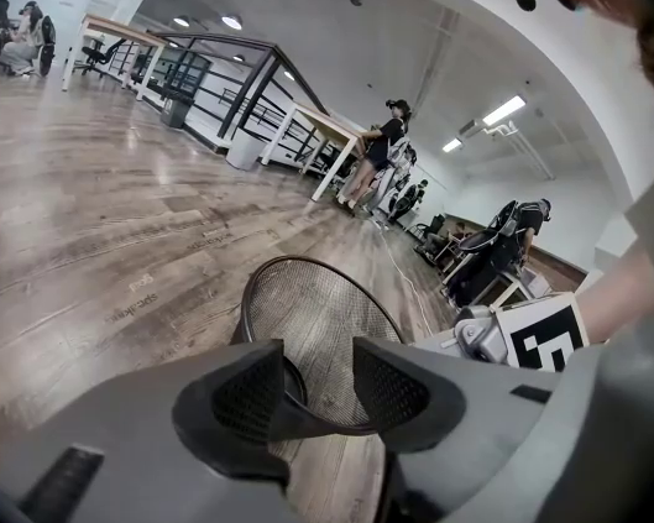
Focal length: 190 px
How far is the point at (x=350, y=95) from me, looking through this camera (m)? Tell me briefly. Answer: 4.42 m from the camera.
Depth of the point at (x=244, y=172) from the viewer (m)? Tell me briefly. Answer: Looks like 1.27 m.
The point at (x=434, y=226) from the point at (x=350, y=95), distance (m)? Answer in a sentence. Answer: It comes to 4.79 m.
